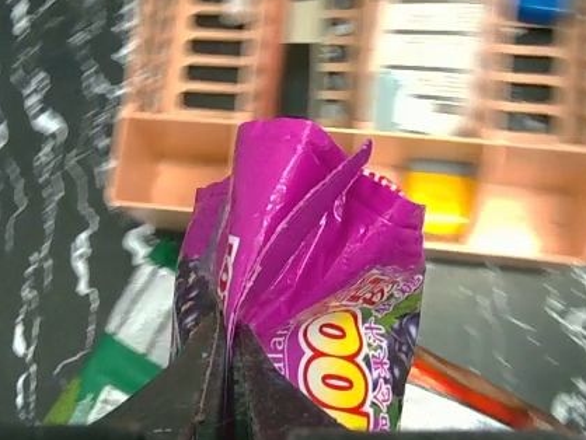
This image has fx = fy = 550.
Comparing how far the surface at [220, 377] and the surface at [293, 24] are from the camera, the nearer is the surface at [220, 377].
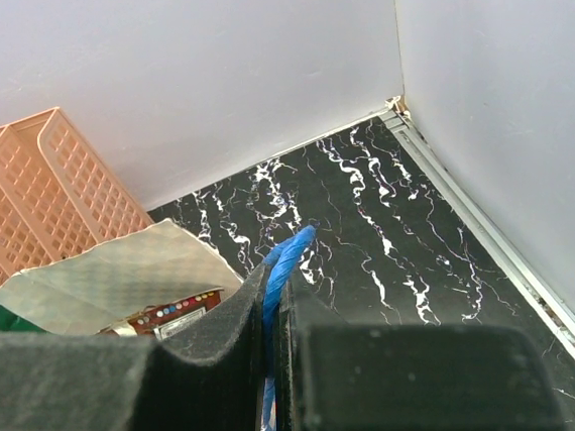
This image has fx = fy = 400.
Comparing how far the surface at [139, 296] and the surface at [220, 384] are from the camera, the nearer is the surface at [220, 384].
